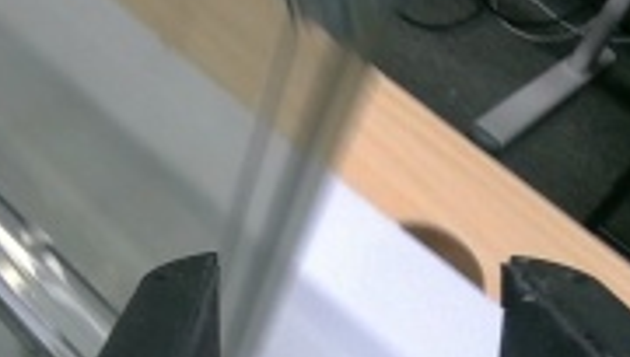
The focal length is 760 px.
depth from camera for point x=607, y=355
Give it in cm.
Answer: Maybe 7.4 cm.
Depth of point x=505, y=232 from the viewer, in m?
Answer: Looks like 0.350 m.
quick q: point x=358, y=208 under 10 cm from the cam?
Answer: no
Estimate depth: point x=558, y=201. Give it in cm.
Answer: The depth is 136.6 cm.
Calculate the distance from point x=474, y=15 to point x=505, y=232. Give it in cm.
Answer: Somewhere around 140.7 cm.
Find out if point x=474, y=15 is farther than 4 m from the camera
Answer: no
